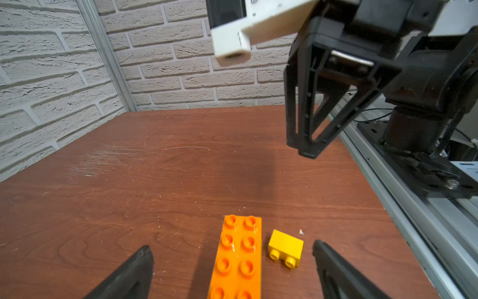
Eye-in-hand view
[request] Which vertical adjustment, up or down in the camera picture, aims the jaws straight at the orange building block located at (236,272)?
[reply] down
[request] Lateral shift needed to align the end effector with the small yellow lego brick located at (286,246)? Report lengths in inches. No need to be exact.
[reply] 2 inches to the right
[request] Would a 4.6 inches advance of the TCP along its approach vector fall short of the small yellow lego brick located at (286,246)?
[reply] no
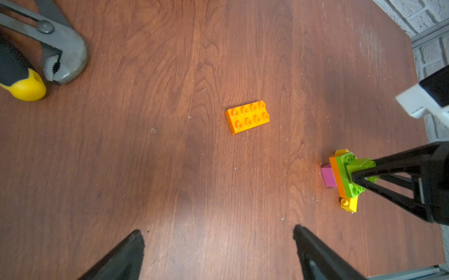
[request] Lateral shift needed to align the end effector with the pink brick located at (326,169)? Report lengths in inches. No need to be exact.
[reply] 7 inches to the right
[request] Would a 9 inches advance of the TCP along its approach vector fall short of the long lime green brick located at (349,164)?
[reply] no
